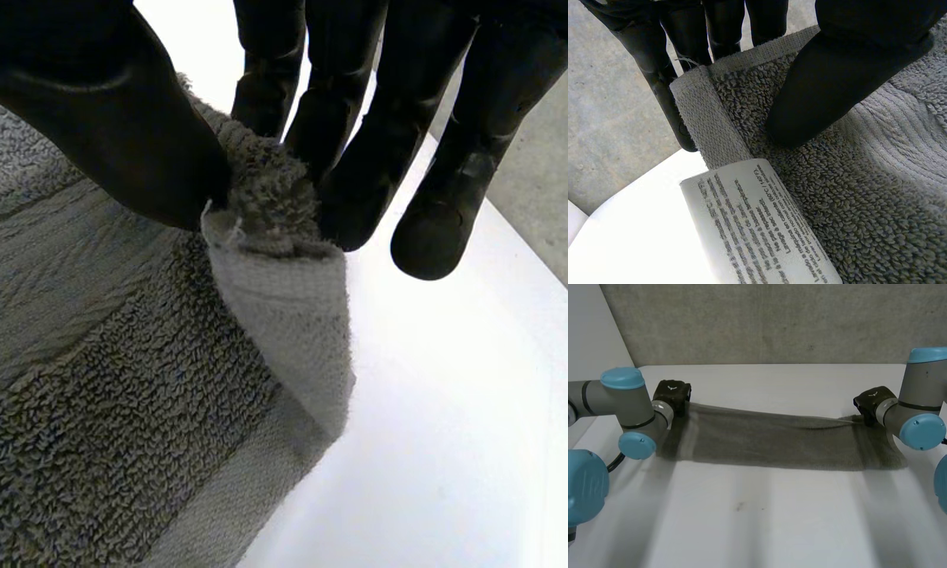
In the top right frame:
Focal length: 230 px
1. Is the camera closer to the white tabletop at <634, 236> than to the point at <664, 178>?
yes
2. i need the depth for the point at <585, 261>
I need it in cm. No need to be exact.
29
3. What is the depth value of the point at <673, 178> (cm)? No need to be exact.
38
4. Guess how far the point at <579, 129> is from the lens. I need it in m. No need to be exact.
0.44
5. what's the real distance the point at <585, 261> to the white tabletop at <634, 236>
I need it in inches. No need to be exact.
3
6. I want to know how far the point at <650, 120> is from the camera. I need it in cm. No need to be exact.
47
